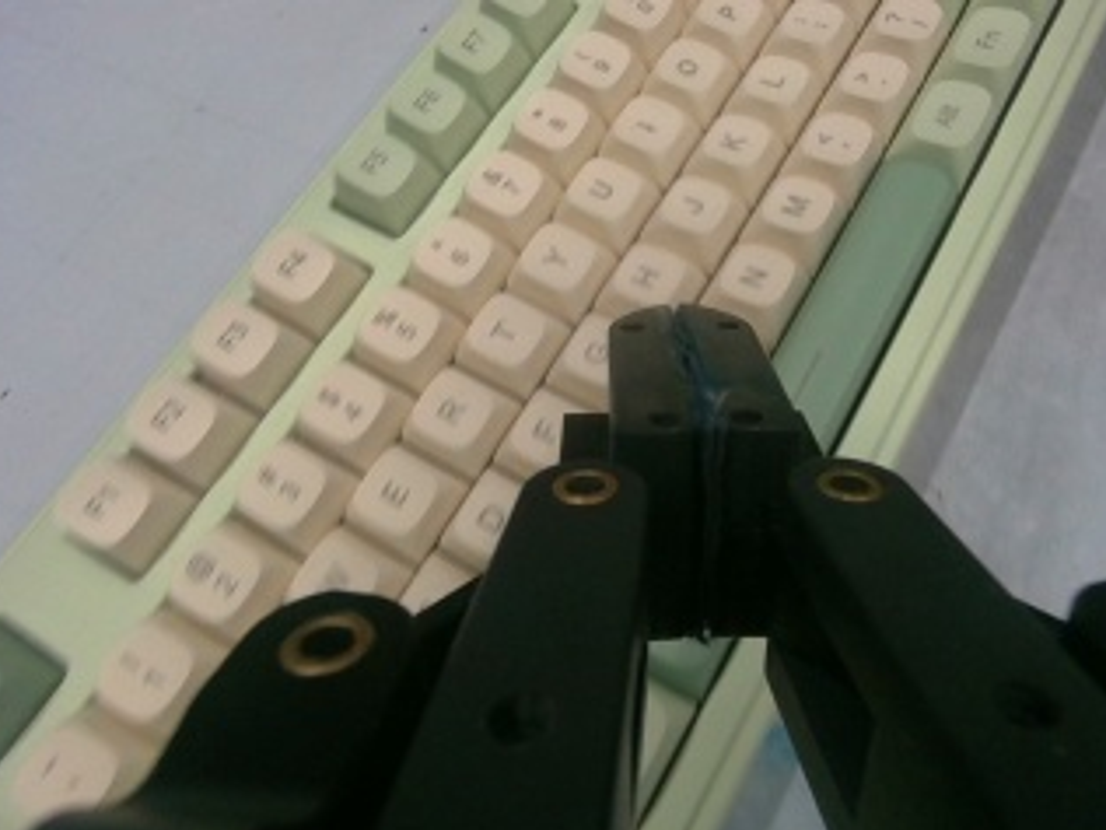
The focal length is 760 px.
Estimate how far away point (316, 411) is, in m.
0.144
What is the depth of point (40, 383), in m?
0.199
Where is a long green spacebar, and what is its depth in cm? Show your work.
Location: (883, 250)
Opposite edges: (822, 274), (896, 314)
Apparent size = sqrt((896 - 822)^2 + (314 - 274)^2) = 84 px
Actual size: about 1.6 cm
Depth = focal length * actual size / apparent size = 760 * 1.6 / 84 = 14.5 cm
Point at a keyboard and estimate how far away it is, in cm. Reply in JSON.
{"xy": [761, 159], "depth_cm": 16.1}
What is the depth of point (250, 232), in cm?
21.0
